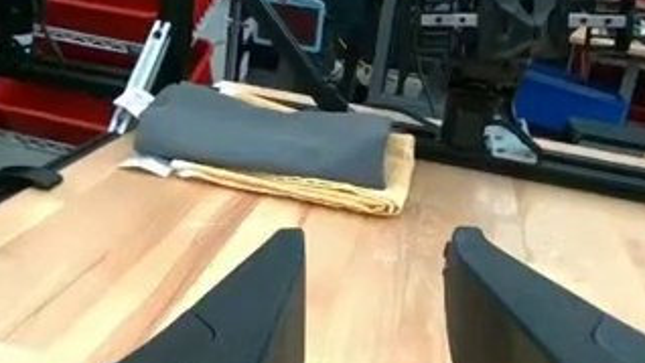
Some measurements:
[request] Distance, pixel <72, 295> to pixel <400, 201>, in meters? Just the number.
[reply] 0.301
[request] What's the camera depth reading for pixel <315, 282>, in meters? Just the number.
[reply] 0.473
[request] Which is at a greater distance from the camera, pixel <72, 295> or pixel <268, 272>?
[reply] pixel <72, 295>
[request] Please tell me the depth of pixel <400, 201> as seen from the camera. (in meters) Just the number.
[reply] 0.603
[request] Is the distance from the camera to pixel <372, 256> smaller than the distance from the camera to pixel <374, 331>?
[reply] No.
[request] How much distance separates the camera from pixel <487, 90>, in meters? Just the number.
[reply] 0.729
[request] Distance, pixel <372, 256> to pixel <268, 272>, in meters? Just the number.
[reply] 0.442
